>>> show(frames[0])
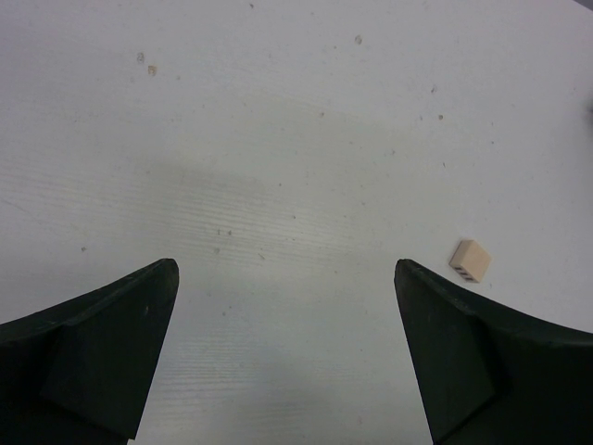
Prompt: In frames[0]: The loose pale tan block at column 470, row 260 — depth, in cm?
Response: Depth: 35.0 cm.

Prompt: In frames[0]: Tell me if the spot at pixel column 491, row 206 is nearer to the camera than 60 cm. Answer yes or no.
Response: Yes

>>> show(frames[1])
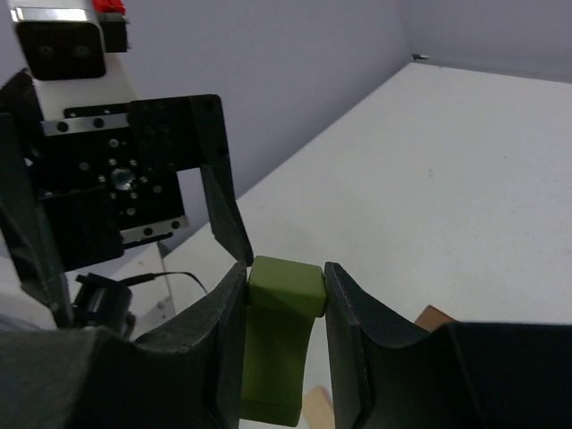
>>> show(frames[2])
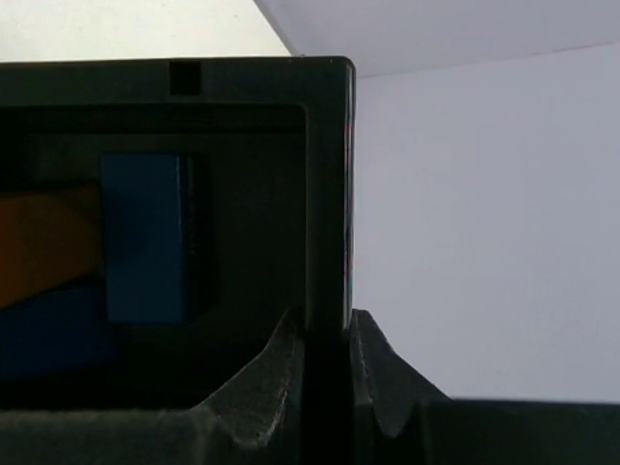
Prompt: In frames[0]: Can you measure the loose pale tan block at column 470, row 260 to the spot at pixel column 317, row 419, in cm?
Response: About 20.4 cm, straight-line.

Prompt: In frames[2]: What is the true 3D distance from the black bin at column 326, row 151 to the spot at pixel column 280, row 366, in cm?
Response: Roughly 4.2 cm.

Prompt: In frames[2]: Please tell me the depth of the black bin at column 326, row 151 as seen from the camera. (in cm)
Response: The depth is 10.5 cm.

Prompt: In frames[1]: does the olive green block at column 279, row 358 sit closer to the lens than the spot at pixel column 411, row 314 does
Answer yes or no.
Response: Yes

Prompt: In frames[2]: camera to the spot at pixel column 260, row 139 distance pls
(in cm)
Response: Close to 16.0 cm.

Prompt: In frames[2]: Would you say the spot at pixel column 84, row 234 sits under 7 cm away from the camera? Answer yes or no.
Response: No

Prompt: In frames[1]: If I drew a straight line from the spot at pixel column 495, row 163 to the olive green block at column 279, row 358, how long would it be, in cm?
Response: It's about 48.4 cm.

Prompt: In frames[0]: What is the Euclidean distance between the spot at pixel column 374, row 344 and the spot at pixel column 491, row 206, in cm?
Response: My estimate is 19.7 cm.

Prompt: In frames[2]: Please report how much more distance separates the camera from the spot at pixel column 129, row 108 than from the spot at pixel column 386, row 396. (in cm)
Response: Approximately 3.5 cm.

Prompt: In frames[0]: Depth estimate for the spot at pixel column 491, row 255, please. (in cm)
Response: 37.2 cm from the camera.

